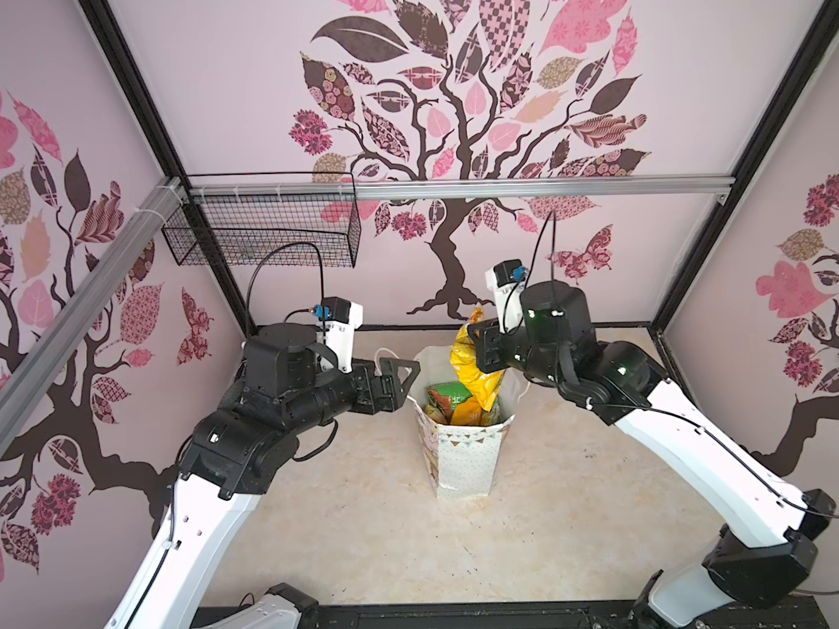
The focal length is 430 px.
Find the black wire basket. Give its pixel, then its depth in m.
(309, 222), 1.093 m
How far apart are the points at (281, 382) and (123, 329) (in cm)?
54.8
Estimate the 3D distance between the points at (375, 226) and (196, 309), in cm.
46.6
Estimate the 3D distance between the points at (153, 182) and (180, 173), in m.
0.055
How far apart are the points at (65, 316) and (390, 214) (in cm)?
64.8
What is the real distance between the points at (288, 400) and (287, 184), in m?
0.657
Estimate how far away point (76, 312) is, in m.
0.648
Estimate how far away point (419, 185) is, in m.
0.950
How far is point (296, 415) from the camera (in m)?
0.468
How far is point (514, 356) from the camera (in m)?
0.559
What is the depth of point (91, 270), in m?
0.701
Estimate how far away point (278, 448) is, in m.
0.428
